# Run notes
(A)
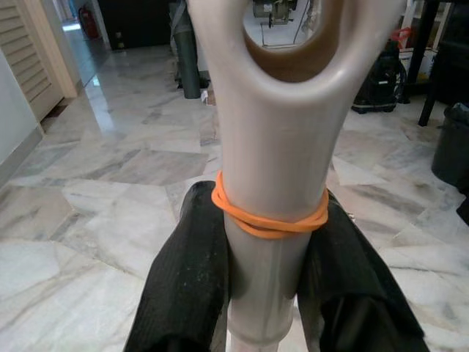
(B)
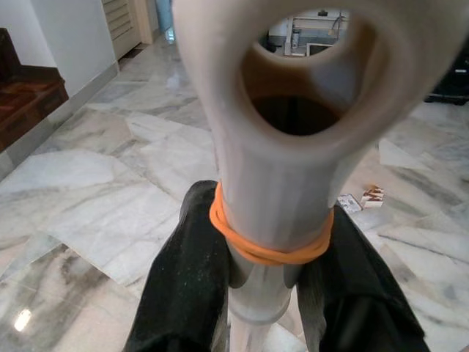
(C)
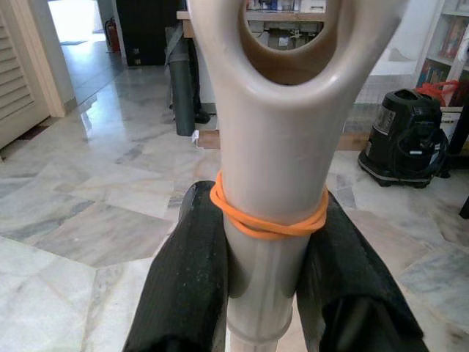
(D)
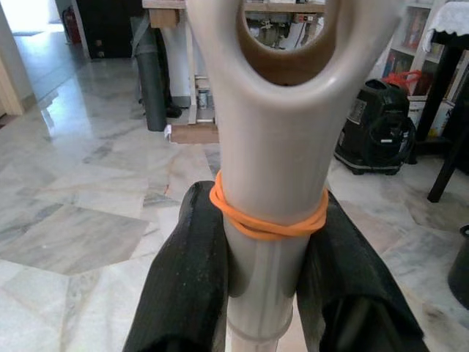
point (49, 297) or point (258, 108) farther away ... Point (49, 297).
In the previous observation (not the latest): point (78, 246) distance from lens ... 1108mm.
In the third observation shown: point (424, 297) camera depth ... 933mm.
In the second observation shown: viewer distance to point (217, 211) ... 67mm.
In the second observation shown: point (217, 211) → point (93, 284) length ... 961mm.
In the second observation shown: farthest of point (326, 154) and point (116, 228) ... Point (116, 228).
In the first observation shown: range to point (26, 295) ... 955mm.
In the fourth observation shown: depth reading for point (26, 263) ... 1001mm.
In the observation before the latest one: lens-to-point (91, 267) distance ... 1026mm.
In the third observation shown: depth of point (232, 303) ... 84mm.
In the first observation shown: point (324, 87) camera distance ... 61mm.
